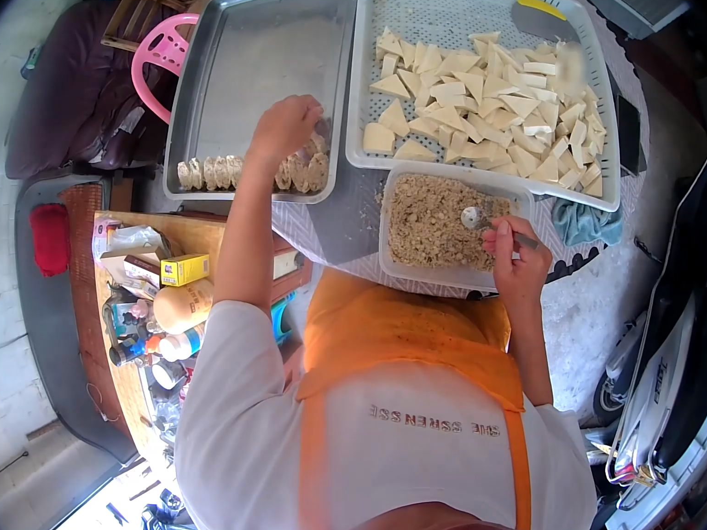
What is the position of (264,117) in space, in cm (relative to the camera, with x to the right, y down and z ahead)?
(-11.3, -19.2, 31.7)

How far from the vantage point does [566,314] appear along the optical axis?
1.01 m

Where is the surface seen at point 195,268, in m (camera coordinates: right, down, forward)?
(-0.359, 0.005, 0.573)

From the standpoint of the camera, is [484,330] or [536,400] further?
[484,330]

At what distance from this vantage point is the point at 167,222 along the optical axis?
0.66 m

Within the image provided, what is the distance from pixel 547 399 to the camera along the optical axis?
31.5cm

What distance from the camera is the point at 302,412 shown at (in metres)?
0.20

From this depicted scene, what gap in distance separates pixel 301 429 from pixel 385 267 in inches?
9.17

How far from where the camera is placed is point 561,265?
392mm

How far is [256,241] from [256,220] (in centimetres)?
2.6

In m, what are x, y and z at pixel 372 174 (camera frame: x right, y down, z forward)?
(0.030, -0.139, 0.420)

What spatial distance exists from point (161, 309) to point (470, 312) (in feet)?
2.00

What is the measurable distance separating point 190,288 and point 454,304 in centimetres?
54.8

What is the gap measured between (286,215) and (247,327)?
22.5 cm

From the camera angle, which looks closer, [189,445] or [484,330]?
[189,445]

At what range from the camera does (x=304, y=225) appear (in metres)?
0.45

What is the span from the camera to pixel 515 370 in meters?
0.26

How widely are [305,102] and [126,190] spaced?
4.149ft

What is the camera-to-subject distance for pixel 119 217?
70.1 centimetres

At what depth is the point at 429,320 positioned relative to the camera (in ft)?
1.26

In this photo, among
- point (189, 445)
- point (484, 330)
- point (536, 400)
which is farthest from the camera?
point (484, 330)

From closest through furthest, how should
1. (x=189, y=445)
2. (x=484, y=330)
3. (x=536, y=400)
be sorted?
(x=189, y=445) → (x=536, y=400) → (x=484, y=330)
